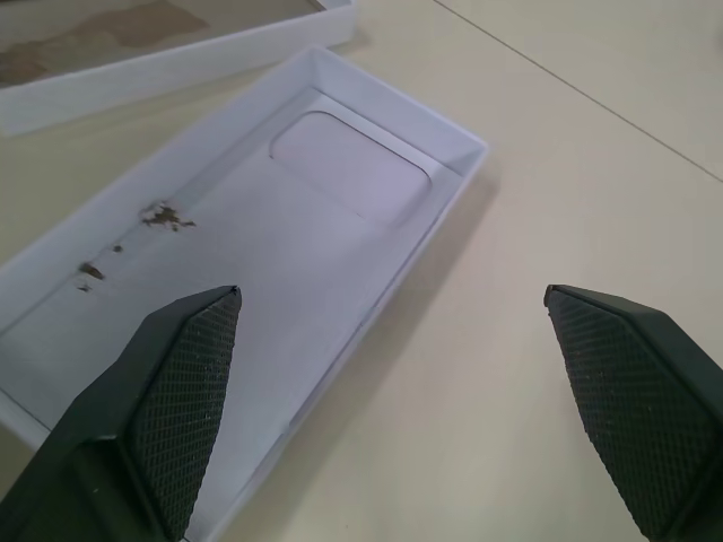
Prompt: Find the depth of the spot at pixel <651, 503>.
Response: about 6.8 centimetres

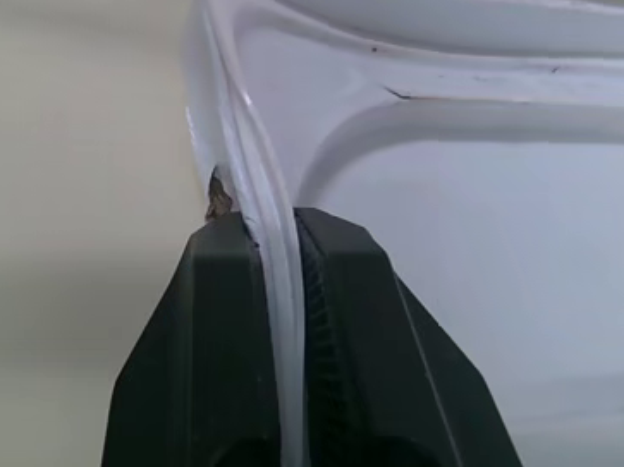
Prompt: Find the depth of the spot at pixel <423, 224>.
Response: about 12.1 centimetres

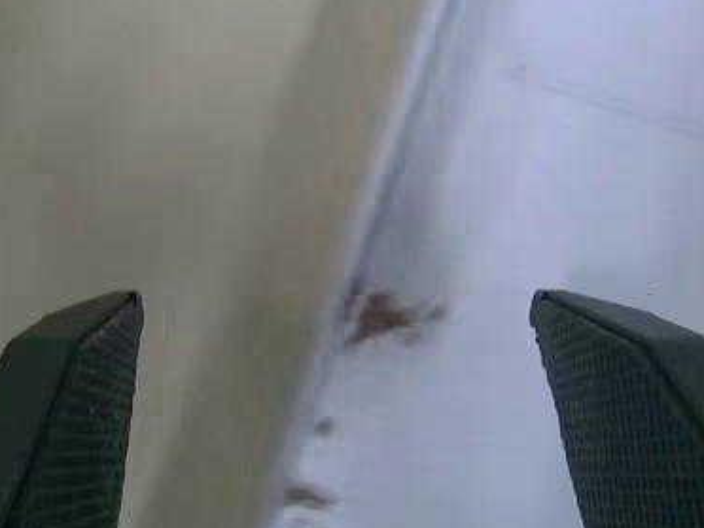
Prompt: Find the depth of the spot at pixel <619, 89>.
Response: about 14.7 centimetres

